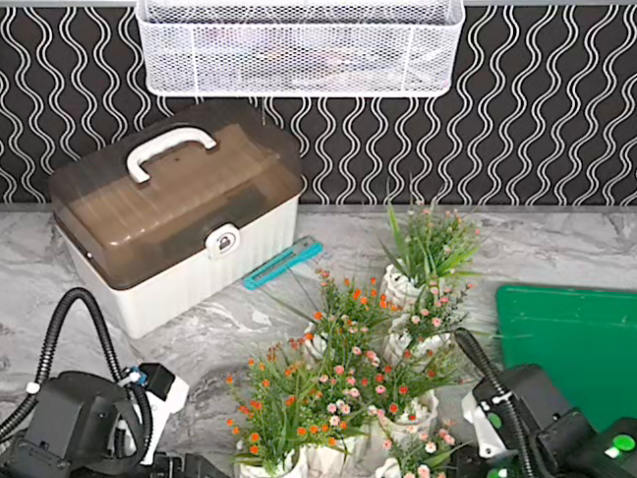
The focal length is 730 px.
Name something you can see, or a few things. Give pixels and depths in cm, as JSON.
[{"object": "green grass potted plant", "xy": [433, 242], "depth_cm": 102.0}, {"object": "teal utility knife", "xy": [304, 251], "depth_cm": 115.6}, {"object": "orange flower potted plant", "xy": [273, 426], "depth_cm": 80.5}, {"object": "white box brown lid", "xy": [151, 221], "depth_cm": 92.2}, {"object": "red flower potted plant", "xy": [353, 311], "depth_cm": 91.5}]
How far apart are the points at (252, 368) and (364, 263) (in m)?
0.36
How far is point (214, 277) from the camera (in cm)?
105.9
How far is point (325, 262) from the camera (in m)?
1.16
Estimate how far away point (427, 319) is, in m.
0.91
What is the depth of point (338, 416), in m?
0.82
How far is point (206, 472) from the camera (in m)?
0.67
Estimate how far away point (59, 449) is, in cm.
55.9
